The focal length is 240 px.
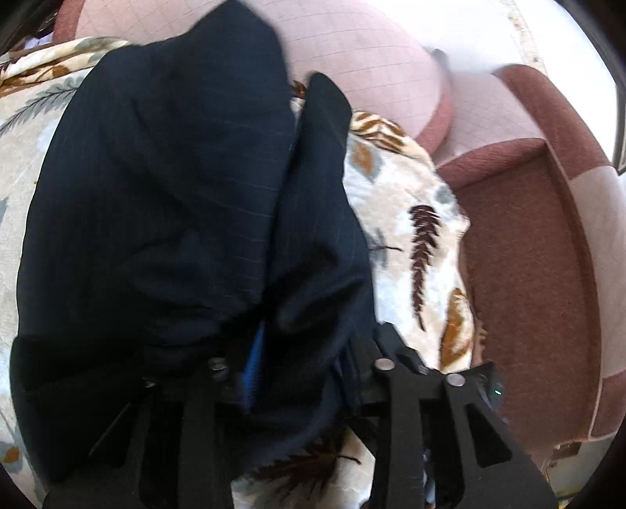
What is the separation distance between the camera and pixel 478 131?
0.382 meters

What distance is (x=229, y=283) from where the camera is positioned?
0.103m

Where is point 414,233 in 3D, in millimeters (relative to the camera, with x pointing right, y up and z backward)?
(181, 38, -354)

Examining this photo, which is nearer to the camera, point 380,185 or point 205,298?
point 205,298

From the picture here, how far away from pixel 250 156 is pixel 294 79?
26.1 centimetres

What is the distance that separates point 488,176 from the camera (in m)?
0.461

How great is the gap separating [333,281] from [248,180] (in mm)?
61

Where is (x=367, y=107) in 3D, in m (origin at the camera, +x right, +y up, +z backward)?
(0.106, 0.239, -0.320)

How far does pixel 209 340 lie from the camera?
94mm

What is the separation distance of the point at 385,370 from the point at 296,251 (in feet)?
0.206

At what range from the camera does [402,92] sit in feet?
1.008

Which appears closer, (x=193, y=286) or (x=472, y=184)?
(x=193, y=286)

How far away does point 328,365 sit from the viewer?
0.279 feet

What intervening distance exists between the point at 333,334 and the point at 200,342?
56 millimetres

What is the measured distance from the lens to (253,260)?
0.104m

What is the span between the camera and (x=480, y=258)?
46.0cm

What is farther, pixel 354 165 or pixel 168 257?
pixel 354 165

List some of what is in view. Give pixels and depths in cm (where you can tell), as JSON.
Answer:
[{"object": "pink sofa", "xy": [528, 243]}, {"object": "cream leaf-print blanket", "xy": [407, 219], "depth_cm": 35.8}, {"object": "dark navy pinstriped garment", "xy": [164, 204]}]
